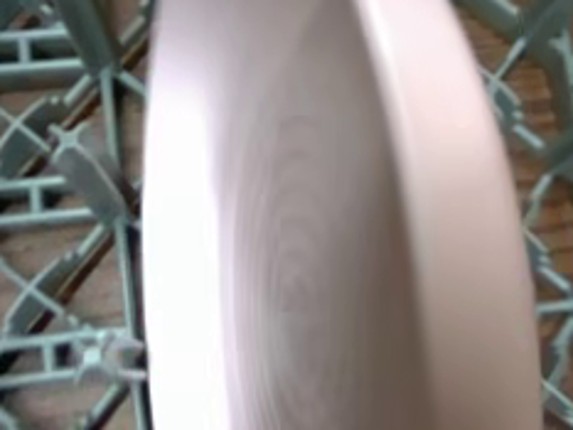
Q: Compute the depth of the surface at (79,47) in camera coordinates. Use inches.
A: Maybe 10.0 inches.
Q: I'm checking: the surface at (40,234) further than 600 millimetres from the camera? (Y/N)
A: N
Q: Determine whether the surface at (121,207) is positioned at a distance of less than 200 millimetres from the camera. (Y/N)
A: N
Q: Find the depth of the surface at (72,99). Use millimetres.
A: Roughly 278 millimetres from the viewpoint.
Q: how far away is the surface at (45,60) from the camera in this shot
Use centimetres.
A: Depth: 27.7 centimetres.
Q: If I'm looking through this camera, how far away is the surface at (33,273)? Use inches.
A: The camera is 10.6 inches from the surface at (33,273).
